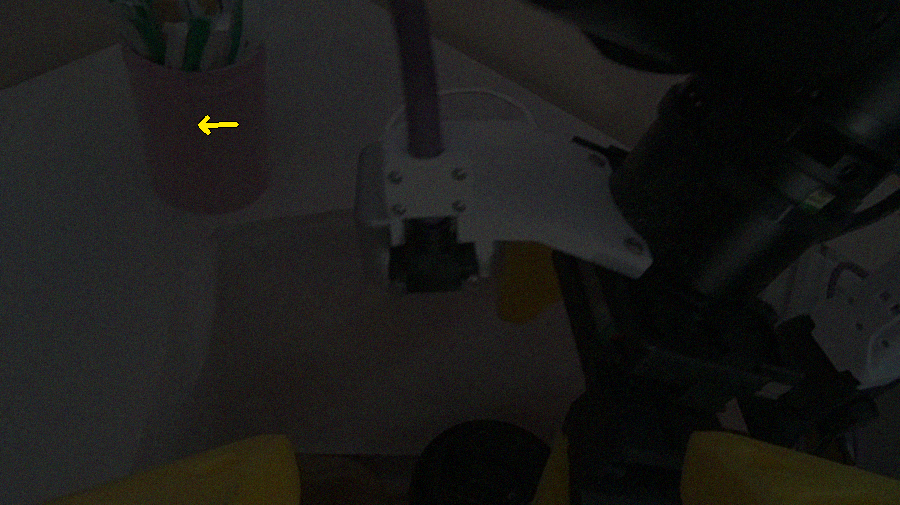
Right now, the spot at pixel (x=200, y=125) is 44.6 cm from the gripper tips.
